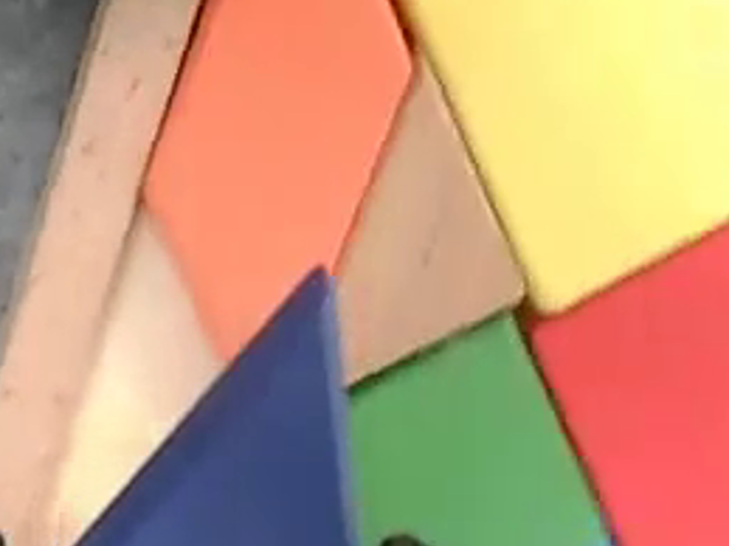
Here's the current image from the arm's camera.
[request] what is distance of the small wood-coloured triangle at [420, 246] to the camera
[reply] 16.6 centimetres
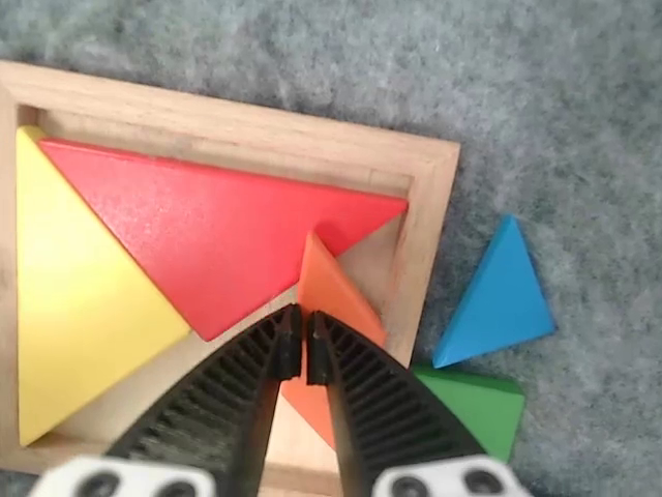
[request] what is distance of the big yellow triangle at [72, 291] to the camera
[reply] 13.6 centimetres
